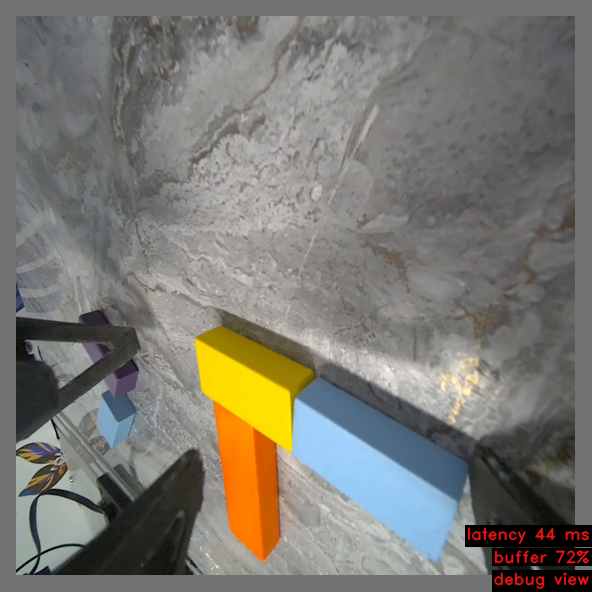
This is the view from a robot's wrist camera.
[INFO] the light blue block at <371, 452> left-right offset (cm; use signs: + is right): +0.9
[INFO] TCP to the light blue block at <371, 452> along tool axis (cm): 0.6
